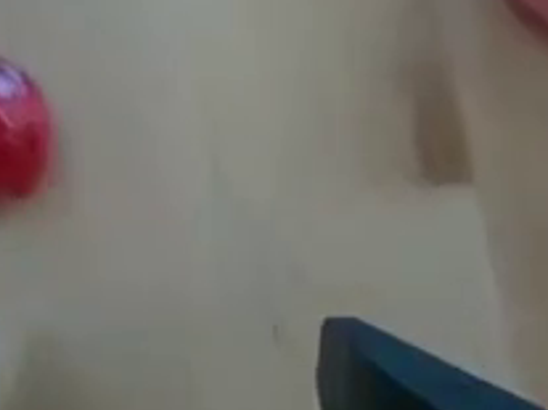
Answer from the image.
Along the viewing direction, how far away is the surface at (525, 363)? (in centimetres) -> It's about 14.6 centimetres away.
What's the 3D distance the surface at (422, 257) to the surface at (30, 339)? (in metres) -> Close to 0.064 metres.
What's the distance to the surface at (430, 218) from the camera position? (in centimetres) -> Roughly 14.9 centimetres.
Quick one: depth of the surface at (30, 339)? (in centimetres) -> Close to 13.2 centimetres.
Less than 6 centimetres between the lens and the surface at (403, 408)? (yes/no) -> no
